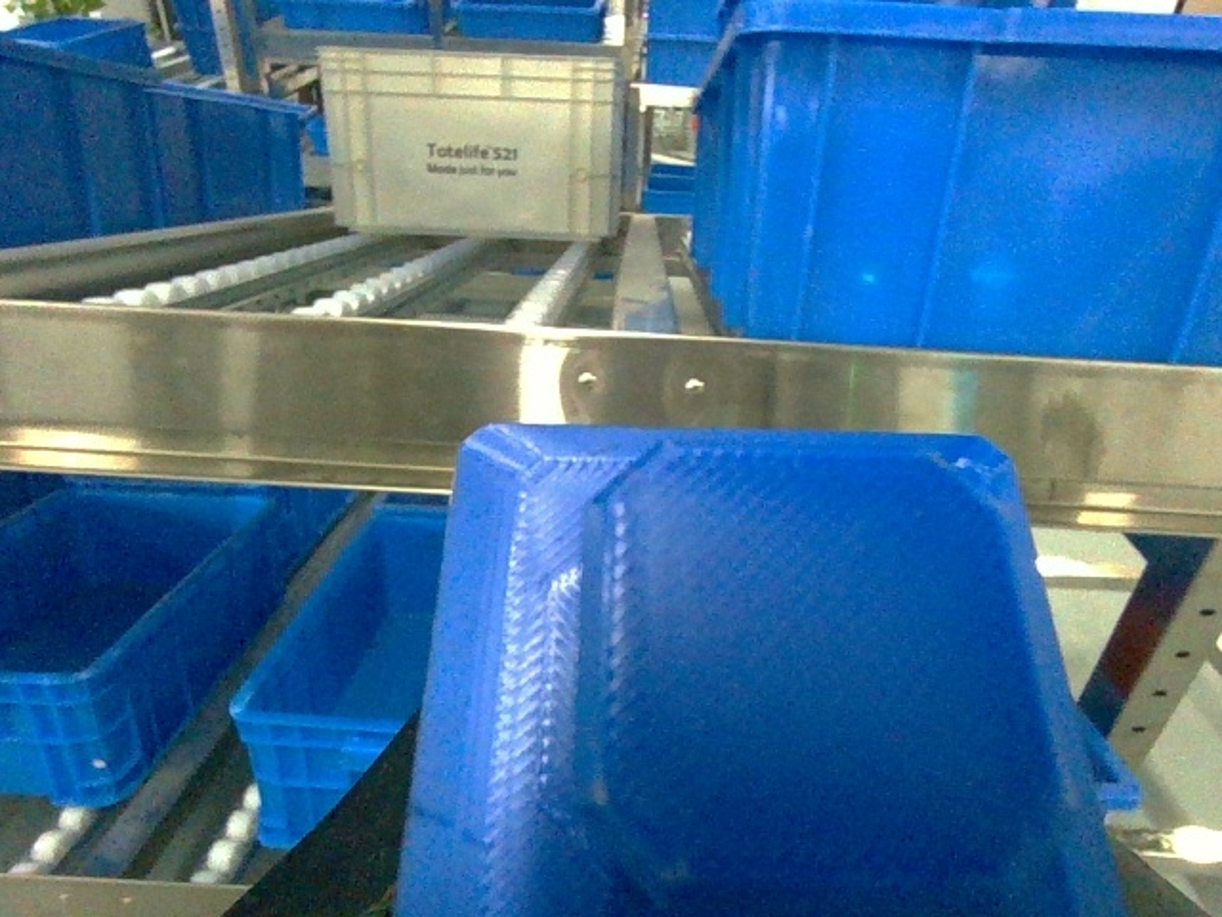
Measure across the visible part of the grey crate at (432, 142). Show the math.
Physical size ≈ 36.5 cm
Opposite edges: (328, 141), (622, 145)
Apparent size = √((622 − 328)² + (145 − 141)²) = 294 px
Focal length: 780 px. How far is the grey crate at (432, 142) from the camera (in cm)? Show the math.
Distance = focal length × physical size / apparent size = 780 × 36.5 / 294 = 96.8 cm
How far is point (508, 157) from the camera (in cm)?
99.2
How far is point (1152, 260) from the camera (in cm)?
39.0
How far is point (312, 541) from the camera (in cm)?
127.8
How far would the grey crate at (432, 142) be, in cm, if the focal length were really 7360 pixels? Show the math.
Distance = focal length × physical size / apparent size = 7360 × 36.5 / 294 = 913.7 cm
